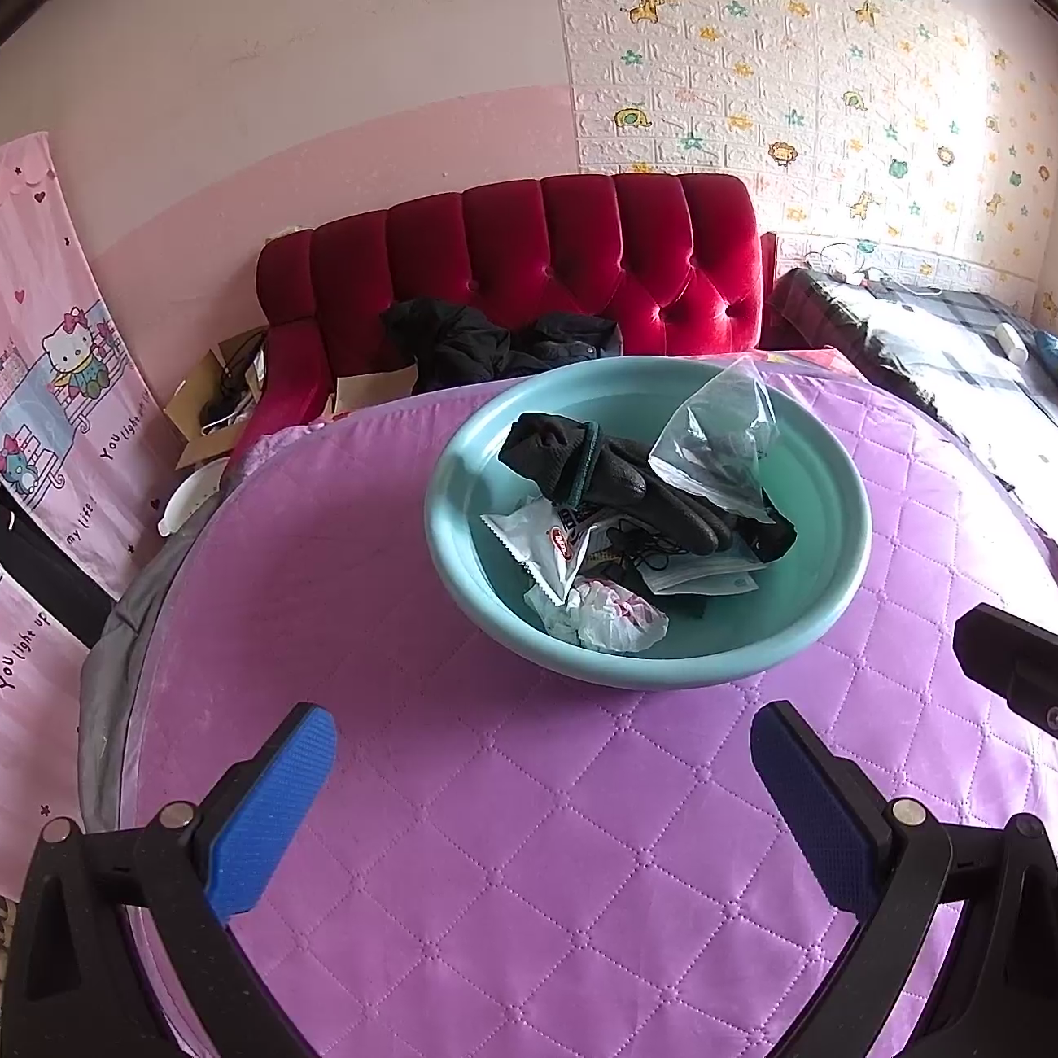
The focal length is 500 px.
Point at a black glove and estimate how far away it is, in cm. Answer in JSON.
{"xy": [614, 481], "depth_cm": 28.3}
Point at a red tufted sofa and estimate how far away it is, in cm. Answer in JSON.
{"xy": [589, 252], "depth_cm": 98.8}
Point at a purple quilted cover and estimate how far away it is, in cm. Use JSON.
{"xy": [514, 878], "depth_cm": 24.0}
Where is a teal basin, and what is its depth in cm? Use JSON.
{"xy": [832, 618], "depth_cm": 21.0}
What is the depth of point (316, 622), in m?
0.355
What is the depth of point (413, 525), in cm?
40.7
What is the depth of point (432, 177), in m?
0.932
